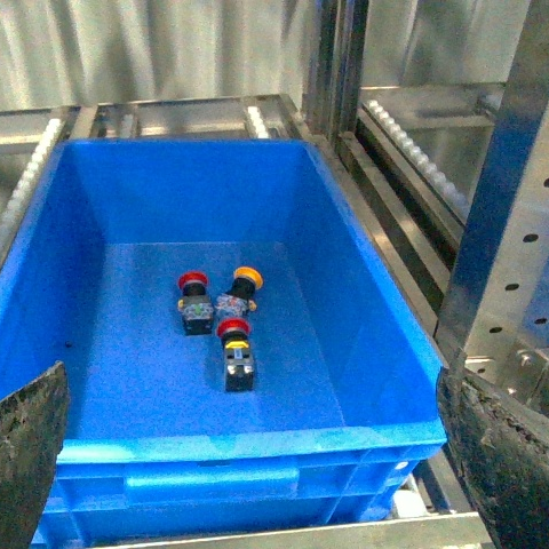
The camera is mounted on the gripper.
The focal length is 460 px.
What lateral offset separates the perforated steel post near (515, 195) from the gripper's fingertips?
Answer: Around 229 millimetres right.
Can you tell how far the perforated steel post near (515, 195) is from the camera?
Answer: I'd estimate 355 millimetres.
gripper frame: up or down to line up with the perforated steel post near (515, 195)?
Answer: Move the gripper down.
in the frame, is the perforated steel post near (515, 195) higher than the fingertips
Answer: Yes.
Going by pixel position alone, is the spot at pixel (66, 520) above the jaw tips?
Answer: No.
